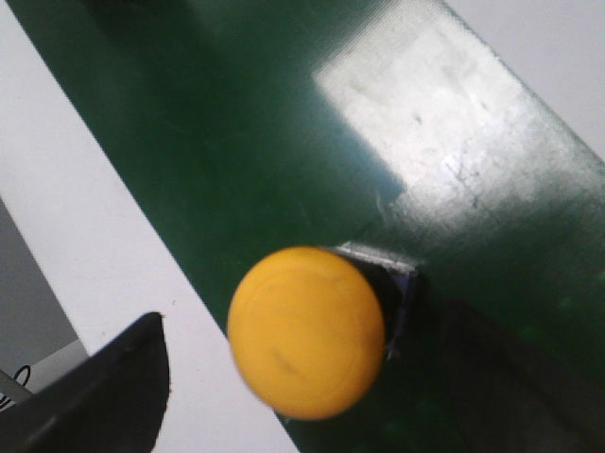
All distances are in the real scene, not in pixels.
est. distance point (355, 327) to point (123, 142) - 0.162 m
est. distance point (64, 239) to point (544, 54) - 0.305 m
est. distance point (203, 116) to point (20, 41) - 0.224 m
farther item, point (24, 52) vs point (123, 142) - point (24, 52)
